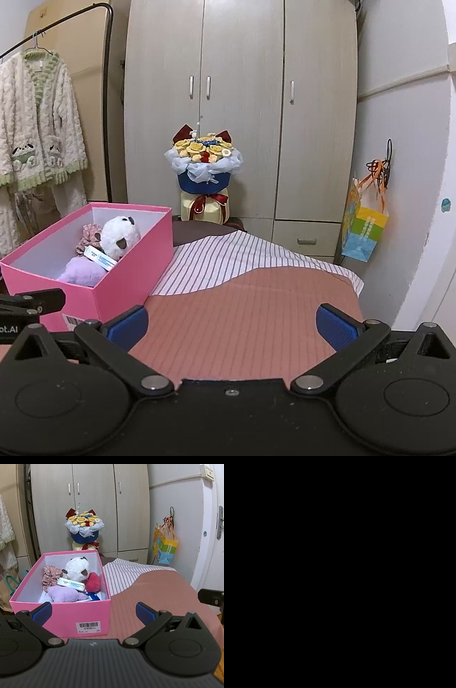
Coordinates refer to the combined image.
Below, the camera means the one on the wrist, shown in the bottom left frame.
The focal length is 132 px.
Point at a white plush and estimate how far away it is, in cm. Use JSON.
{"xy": [78, 569], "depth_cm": 36.5}
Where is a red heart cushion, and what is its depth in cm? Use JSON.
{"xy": [93, 582], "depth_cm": 39.2}
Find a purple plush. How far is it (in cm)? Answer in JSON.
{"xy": [64, 595], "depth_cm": 32.0}
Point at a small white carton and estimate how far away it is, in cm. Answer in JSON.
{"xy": [72, 584], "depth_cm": 36.4}
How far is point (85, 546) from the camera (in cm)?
92.5
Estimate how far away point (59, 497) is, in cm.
90.8
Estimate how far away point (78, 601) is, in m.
0.350
